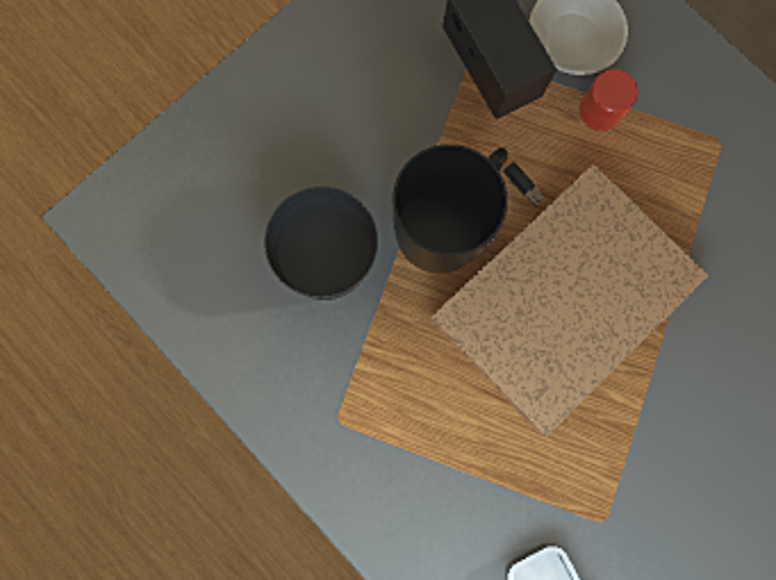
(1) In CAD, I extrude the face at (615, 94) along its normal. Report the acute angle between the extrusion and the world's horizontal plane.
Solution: approx. 90 deg
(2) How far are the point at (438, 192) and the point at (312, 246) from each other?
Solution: approx. 13.2cm
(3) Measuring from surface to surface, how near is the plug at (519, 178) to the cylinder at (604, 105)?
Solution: approx. 8.2cm
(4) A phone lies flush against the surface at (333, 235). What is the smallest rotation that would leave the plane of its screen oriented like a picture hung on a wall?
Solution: approx. 90 deg
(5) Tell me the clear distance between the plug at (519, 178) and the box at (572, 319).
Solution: approx. 0.8cm
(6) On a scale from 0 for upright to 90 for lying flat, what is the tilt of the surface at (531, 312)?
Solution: approx. 90 deg
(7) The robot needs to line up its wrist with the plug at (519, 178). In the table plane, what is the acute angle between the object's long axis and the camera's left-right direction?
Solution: approx. 50 deg
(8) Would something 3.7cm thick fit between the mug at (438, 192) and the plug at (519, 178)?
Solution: no
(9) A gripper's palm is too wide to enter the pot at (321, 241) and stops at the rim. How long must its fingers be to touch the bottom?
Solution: approx. 5.4cm
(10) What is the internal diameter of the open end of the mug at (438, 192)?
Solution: approx. 9.1cm
